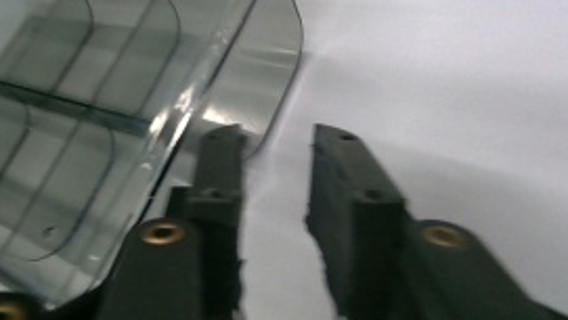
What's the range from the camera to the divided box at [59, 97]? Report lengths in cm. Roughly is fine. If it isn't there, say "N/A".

Approx. 21 cm.

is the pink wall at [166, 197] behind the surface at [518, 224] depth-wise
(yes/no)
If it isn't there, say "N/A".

N/A

